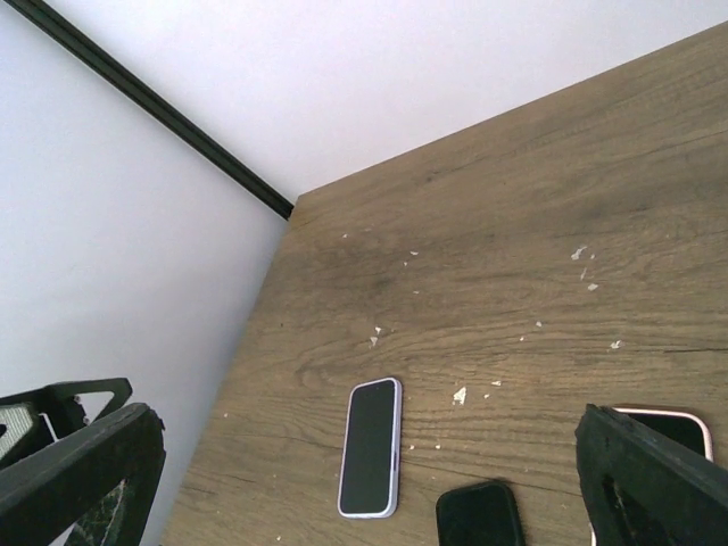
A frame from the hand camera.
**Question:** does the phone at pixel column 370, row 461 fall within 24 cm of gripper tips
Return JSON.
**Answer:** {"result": false}

